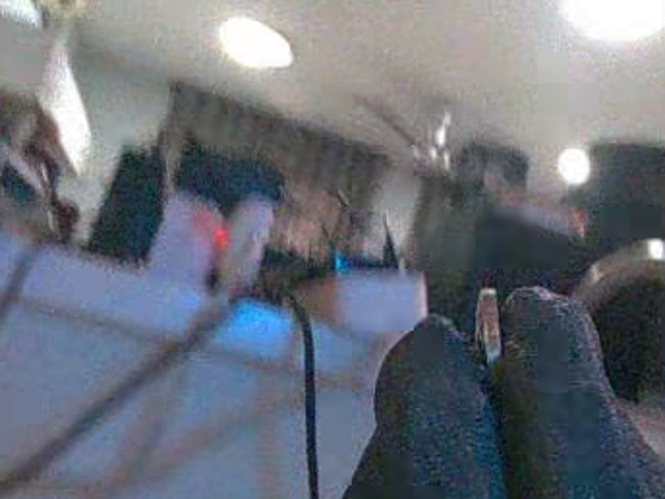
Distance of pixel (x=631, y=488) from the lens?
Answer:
60 millimeters.
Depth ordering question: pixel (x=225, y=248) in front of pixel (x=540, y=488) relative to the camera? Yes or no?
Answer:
No.
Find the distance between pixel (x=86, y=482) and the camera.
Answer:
506 millimeters.
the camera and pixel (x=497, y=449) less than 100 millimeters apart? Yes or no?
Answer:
Yes.
